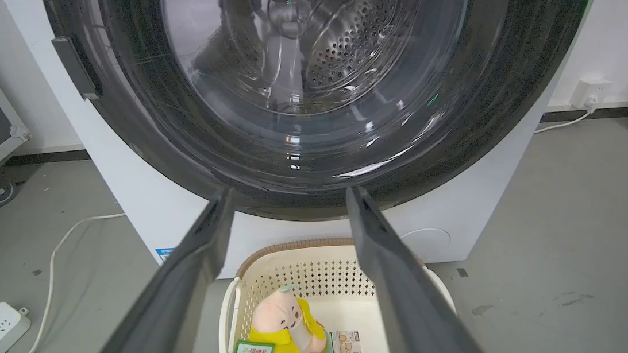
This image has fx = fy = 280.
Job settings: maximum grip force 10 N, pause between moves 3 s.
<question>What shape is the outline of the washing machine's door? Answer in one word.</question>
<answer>Round</answer>
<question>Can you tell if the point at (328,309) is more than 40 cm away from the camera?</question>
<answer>Yes</answer>
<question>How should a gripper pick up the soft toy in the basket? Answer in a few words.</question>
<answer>Gently, without squeezing hard</answer>
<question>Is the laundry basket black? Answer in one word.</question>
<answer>No</answer>
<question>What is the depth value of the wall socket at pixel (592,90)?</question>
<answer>92.0 cm or so.</answer>
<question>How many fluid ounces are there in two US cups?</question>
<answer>There are 16 fluid ounces in two US cups.</answer>
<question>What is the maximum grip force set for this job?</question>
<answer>The maximum grip force is 10 N.</answer>
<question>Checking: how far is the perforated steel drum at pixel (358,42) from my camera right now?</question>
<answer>I'd say 34.2 cm.</answer>
